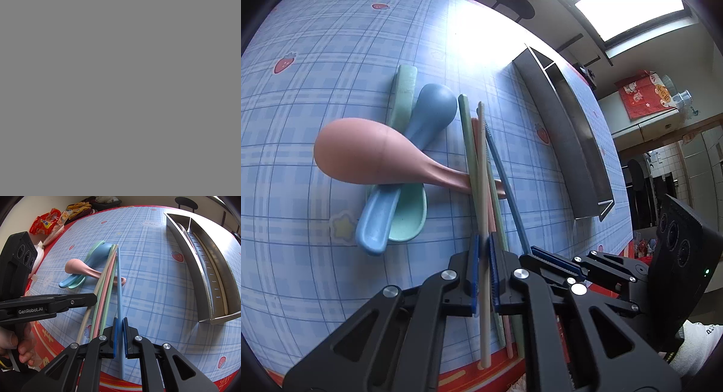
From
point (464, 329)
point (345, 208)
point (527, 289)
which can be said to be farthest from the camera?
point (464, 329)

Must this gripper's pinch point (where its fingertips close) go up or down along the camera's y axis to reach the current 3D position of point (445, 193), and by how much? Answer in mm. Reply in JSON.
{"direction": "up", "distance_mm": 35}

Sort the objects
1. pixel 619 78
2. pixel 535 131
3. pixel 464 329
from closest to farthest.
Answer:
pixel 464 329, pixel 535 131, pixel 619 78

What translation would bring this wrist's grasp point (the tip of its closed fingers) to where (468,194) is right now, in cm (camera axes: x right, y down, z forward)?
(-1.0, -3.4, 1.6)

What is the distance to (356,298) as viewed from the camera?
0.270ft

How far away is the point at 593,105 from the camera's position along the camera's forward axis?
508mm

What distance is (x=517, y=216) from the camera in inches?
6.10

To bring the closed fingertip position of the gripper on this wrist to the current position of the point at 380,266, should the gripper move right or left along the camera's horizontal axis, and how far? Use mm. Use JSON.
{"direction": "left", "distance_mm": 64}

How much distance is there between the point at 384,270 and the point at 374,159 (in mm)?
69

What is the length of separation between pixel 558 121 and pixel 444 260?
218 millimetres

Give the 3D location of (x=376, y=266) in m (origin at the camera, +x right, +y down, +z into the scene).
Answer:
(-0.066, 0.046, 0.096)

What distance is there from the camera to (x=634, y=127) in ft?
4.109

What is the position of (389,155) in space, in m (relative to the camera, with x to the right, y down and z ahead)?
(-0.045, -0.018, 0.081)

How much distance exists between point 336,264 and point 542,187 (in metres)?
0.208

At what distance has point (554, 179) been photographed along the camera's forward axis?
0.740ft

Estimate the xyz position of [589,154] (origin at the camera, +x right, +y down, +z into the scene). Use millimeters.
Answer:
(182, -67, 274)

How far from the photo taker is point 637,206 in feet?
8.615

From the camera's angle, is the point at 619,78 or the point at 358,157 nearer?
the point at 358,157

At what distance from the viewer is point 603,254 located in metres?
0.153

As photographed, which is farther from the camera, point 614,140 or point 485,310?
point 614,140

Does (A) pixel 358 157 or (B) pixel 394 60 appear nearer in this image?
(A) pixel 358 157

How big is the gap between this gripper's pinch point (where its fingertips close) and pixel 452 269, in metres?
0.048

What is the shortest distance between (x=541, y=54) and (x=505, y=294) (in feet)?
1.144

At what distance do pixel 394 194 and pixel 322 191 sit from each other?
0.054 meters

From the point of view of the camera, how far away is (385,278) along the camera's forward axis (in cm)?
9.7

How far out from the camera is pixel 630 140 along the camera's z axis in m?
1.471

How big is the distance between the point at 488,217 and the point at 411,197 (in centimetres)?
5.5
